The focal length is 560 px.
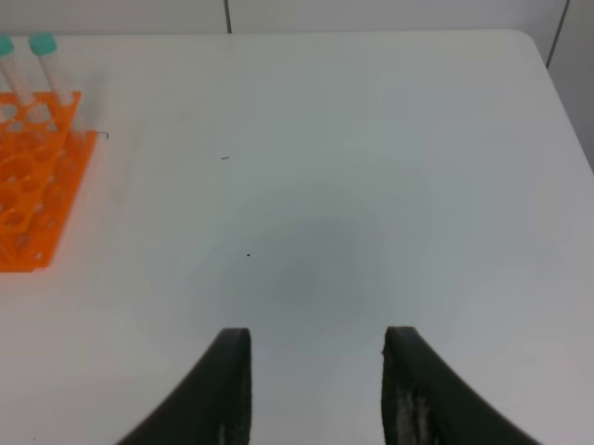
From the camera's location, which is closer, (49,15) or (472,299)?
(472,299)

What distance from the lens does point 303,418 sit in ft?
1.232

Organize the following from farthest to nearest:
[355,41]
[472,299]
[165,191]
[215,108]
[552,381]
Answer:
[355,41] > [215,108] > [165,191] > [472,299] > [552,381]

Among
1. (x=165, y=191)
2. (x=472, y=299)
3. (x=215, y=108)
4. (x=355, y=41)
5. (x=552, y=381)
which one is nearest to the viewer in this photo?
(x=552, y=381)

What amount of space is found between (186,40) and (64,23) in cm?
15.2

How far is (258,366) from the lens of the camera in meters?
0.401

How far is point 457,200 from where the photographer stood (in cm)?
50.3

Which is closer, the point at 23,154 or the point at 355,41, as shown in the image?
the point at 23,154

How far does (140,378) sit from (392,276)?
0.675 feet

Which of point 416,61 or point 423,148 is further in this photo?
point 416,61

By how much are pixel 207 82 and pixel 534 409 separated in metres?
0.462

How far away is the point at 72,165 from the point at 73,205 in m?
0.039

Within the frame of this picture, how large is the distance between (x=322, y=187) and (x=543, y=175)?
20.4 centimetres

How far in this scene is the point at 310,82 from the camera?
2.053ft

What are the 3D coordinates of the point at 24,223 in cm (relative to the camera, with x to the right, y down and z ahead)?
(-20.9, -0.2, 43.7)

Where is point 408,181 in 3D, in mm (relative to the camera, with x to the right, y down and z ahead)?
(106, -42, 520)

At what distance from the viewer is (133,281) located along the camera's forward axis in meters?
0.454

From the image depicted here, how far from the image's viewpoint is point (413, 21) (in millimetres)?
688

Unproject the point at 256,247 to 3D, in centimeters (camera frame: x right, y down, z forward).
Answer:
(-3.3, 1.7, 47.3)

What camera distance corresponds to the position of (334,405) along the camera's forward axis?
38.1 cm

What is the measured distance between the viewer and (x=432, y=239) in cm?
47.4

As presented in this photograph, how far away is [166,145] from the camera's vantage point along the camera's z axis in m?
0.563

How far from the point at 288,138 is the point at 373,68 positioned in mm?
154
